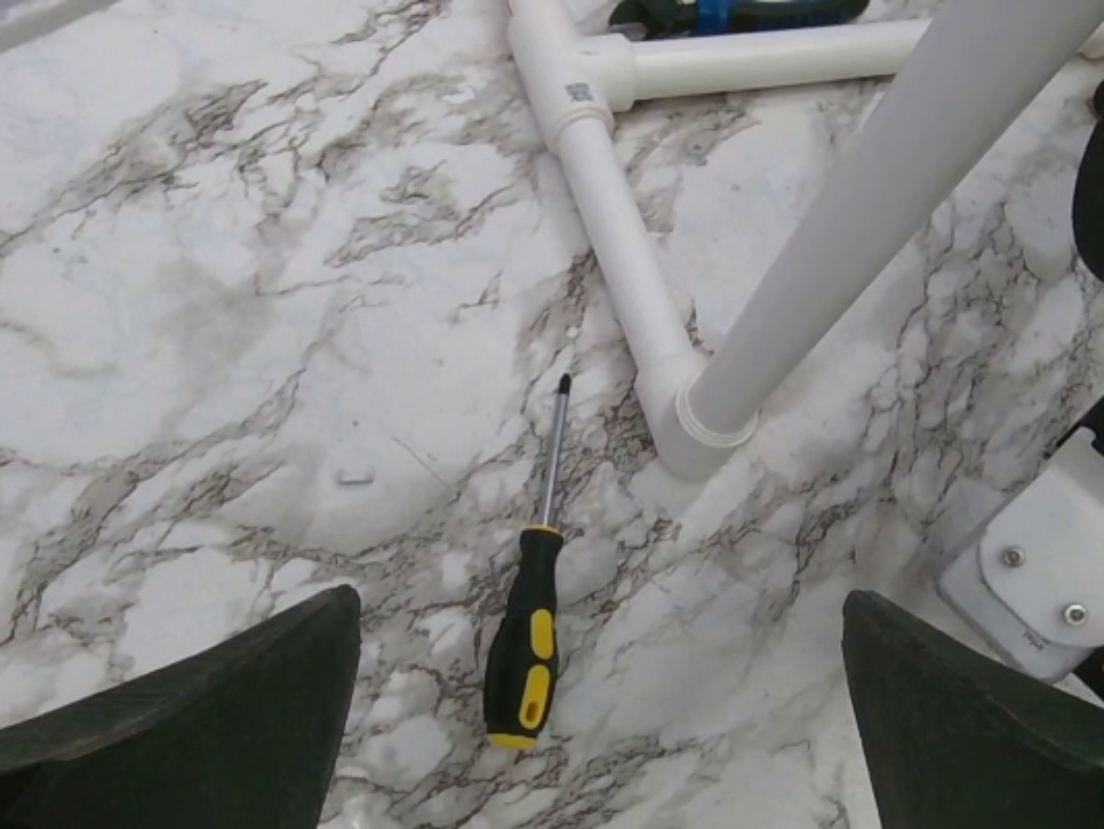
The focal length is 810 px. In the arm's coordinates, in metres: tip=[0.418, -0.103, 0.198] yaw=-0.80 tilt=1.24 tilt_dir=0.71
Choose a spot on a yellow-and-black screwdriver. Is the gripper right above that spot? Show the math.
Yellow-and-black screwdriver: pixel (520, 662)
Where the gripper would land: (542, 709)
Offset right in the picture: about -0.009 m
Offset up in the picture: about 0.017 m
Picture right, in the arm's axes = (cos(yaw), sin(yaw)) = (cos(-0.80), sin(-0.80)) = (0.697, -0.717)
Picture up, in the arm's axes = (-sin(yaw), cos(yaw)) = (0.717, 0.697)
Move = offset right * picture right + offset up * picture up = -0.009 * (0.697, -0.717) + 0.017 * (0.717, 0.697) = (0.006, 0.018) m
New position = tip + move = (0.418, -0.103) + (0.006, 0.018) = (0.424, -0.085) m
Length of the move = sqrt(0.006^2 + 0.018^2) = 0.019 m
Lined up (within 0.02 m)? 0.019 < 0.02, so yes
